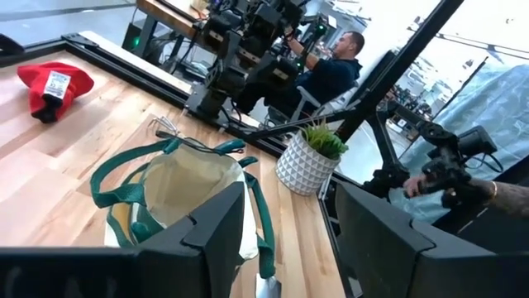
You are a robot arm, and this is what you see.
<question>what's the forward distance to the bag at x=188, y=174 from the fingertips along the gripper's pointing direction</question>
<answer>25.5 cm.</answer>
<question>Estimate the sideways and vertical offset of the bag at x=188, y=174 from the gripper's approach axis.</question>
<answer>12.4 cm to the left and 10.7 cm down.</answer>
